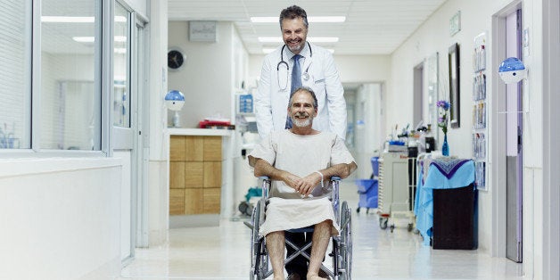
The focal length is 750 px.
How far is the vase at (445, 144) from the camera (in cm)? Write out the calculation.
Endpoints: (445, 133), (445, 156)
True size ≈ 21.5 cm
Apparent size = 156 - 133 = 23 px
Distance = focal length · true size / apparent size = 750 · 21.5 / 23 = 701.1 cm
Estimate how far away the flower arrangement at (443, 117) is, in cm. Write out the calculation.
Endpoints: (444, 100), (444, 133)
True size ≈ 33.5 cm
Apparent size = 133 - 100 = 33 px
Distance = focal length · true size / apparent size = 750 · 33.5 / 33 = 761.4 cm
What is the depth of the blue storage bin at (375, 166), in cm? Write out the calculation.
Endpoints: (375, 156), (374, 177)
True size ≈ 28.2 cm
Apparent size = √((375 - 374)² + (177 - 156)²) = 21 px
Distance = focal length · true size / apparent size = 750 · 28.2 / 21 = 1007.1 cm
